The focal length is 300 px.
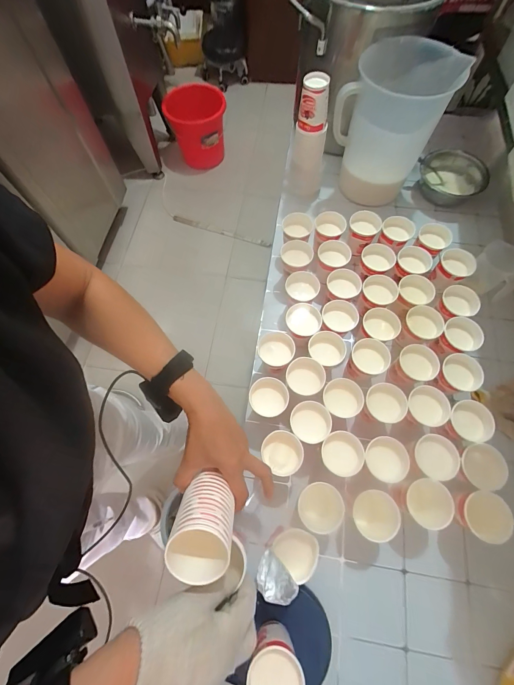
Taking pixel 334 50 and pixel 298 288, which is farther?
pixel 334 50

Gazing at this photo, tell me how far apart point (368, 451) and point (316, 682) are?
0.328m

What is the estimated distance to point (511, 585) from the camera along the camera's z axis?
48.2 centimetres

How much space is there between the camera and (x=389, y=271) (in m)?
0.644

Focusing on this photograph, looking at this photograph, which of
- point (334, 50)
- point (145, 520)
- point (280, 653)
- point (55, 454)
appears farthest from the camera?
point (145, 520)

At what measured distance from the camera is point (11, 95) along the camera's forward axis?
113.5 centimetres

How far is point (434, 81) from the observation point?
649mm

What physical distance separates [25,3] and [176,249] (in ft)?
3.467

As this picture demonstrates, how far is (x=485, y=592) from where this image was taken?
478mm

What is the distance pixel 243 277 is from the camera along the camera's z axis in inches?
66.75

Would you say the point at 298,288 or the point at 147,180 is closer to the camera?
the point at 298,288

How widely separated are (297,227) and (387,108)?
265mm

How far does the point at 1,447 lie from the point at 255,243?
1637 millimetres

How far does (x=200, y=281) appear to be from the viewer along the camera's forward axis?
185.2 centimetres

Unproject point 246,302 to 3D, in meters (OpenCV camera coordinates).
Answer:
(-0.061, -0.233, 1.738)

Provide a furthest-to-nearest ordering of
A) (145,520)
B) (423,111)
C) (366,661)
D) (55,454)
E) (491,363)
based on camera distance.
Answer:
(145,520) > (491,363) > (423,111) > (366,661) > (55,454)

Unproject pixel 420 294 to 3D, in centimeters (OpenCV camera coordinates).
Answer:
(33.6, -9.8, 61.1)

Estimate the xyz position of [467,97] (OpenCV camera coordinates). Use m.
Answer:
(0.692, -0.806, 0.979)

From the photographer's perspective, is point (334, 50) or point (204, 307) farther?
point (204, 307)

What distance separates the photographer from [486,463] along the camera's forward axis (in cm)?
47.2

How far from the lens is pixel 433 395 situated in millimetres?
518

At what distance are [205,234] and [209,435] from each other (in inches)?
63.11

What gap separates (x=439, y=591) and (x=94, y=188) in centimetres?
196.0
